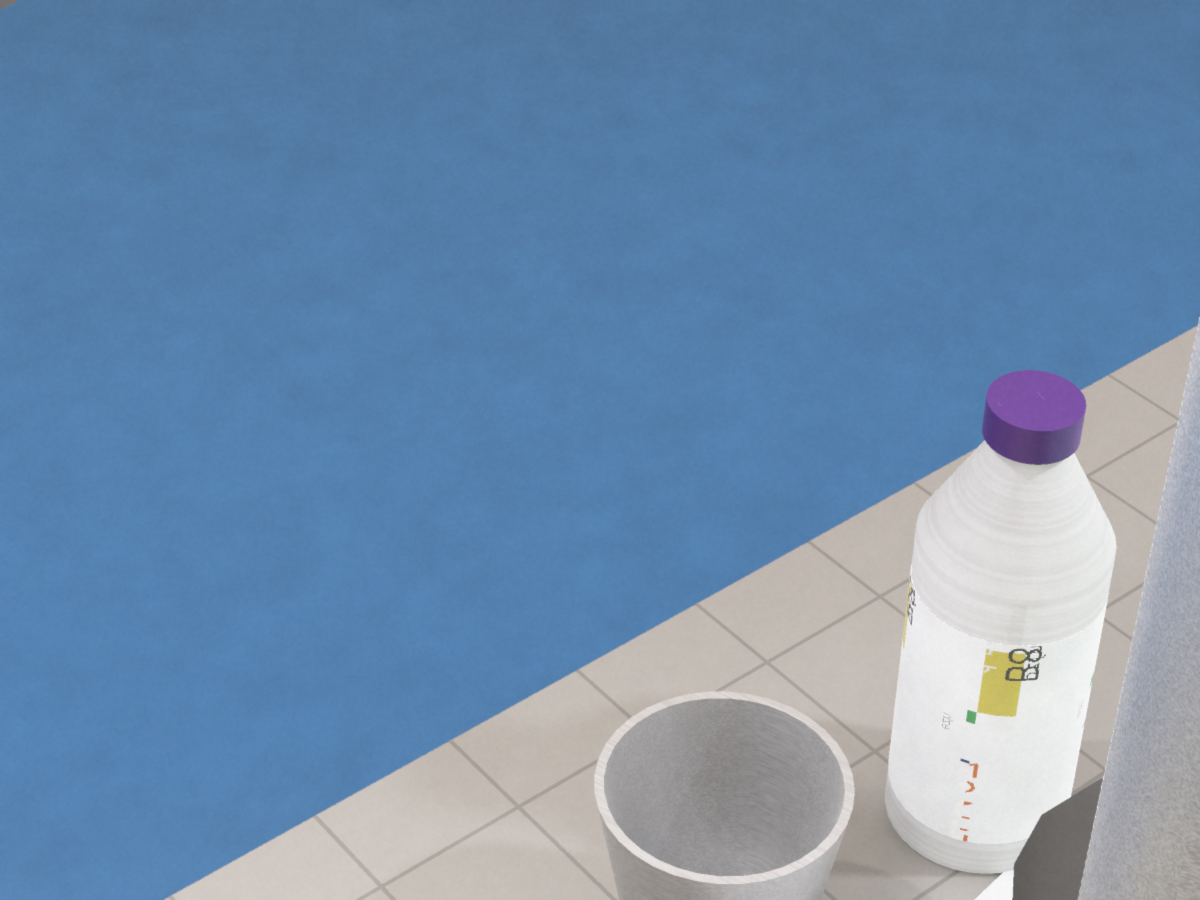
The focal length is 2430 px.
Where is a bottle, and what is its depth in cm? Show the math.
Pixel: (1000, 633)
Edge pixels: (907, 605), (1099, 637)
Size in the image = √((1099 − 907)² + (637 − 605)²) = 195 px
Actual size ≈ 6.1 cm
Depth = focal length × actual size ÷ size in the image = 2430 × 6.1 ÷ 195 = 76.0 cm
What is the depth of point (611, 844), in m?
0.74
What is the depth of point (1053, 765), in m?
0.80
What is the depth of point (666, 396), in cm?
203.7
